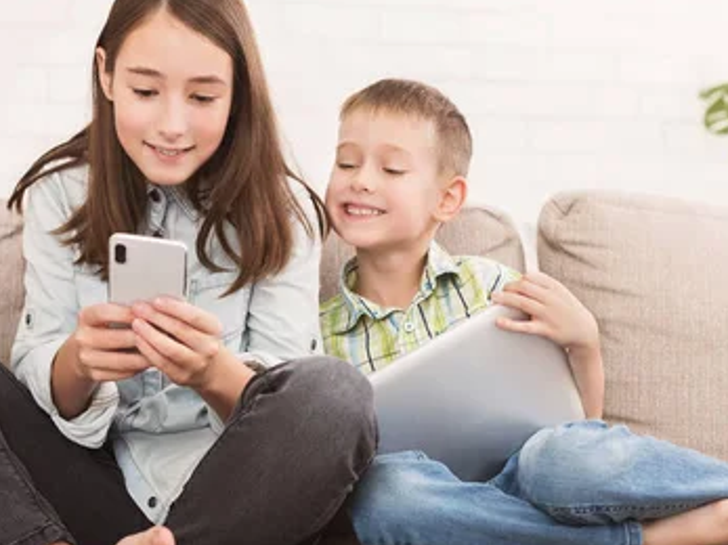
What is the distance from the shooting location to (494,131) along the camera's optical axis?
364cm

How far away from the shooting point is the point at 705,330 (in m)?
1.88

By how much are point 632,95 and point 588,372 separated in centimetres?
207

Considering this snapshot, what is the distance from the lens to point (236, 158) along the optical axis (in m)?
1.74

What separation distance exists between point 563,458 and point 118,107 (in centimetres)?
67

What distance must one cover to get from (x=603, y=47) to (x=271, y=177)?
2.13m

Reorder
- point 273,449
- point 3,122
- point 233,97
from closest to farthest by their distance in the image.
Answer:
point 273,449 → point 233,97 → point 3,122

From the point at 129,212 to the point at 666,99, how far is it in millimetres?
2315

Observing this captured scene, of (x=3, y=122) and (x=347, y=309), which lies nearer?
(x=347, y=309)

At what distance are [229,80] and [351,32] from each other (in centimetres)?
190

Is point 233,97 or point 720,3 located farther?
point 720,3

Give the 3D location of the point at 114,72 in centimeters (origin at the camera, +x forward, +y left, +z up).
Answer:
(172, 30, 24)

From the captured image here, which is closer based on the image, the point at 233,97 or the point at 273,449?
the point at 273,449

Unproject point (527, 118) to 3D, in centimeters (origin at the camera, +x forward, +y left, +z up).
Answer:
(366, -42, 40)

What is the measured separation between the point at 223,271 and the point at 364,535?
402 mm

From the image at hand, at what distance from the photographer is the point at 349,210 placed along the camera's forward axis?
6.24ft

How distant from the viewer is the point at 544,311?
1657 millimetres

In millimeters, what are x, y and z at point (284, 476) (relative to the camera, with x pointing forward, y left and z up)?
(1429, 80, -207)

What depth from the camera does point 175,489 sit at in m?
1.61

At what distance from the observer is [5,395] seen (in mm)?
1577

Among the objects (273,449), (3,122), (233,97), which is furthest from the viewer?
(3,122)

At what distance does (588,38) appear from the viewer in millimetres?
3680

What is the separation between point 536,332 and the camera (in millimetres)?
1624
